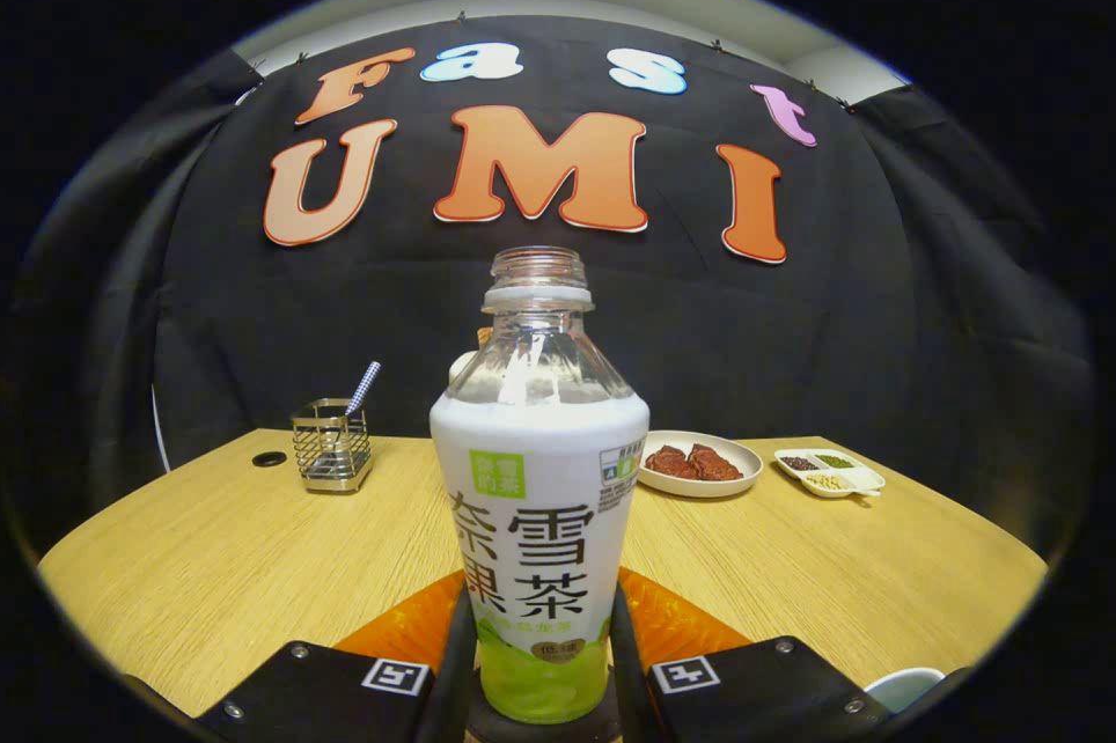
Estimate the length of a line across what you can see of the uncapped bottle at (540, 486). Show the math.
Actual size ≈ 4.6 cm
Edges: (450, 504), (638, 467)
Size in pixels = √((638 − 450)² + (504 − 467)²) = 192 px
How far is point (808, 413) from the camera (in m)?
0.659
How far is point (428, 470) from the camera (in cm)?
43.9
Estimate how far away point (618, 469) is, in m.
0.084
